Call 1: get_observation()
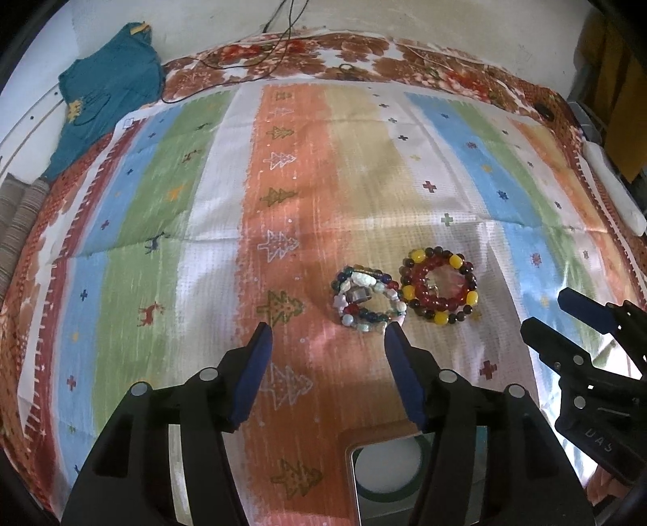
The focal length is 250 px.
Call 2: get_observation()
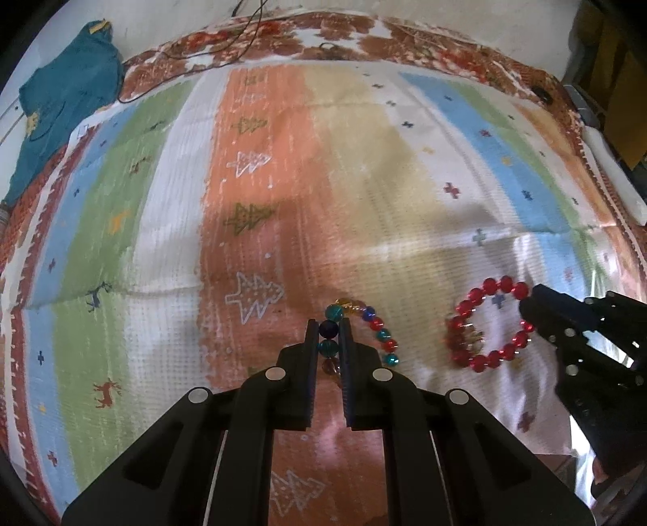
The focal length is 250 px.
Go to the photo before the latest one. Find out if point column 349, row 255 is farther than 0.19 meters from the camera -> Yep
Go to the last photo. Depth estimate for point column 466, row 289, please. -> 0.173 meters
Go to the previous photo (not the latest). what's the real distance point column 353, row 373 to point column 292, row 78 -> 0.586 meters
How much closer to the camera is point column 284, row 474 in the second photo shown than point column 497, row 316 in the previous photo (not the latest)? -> 0.103 meters
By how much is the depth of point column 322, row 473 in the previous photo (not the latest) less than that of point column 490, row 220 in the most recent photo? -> 0.055 meters
